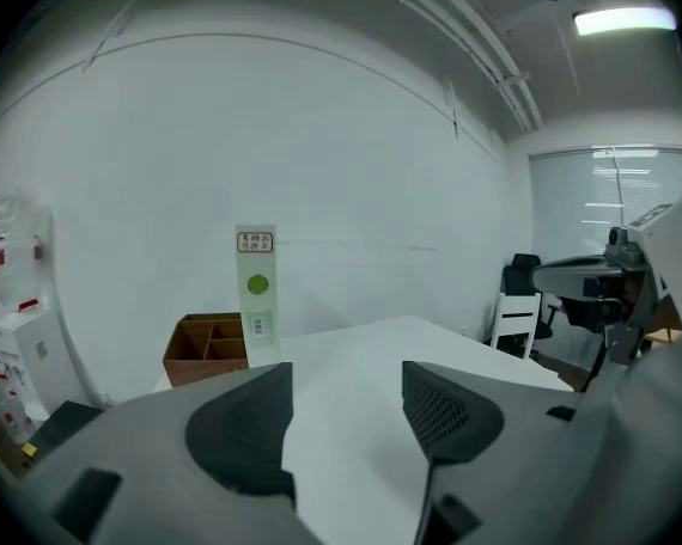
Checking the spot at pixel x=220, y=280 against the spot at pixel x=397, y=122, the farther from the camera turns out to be the spot at pixel x=397, y=122.
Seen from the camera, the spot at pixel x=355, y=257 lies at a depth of 85.8 centimeters.
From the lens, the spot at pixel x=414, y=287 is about 104.3 centimeters away.
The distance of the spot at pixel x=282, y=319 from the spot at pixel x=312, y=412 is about 51.4 centimeters.
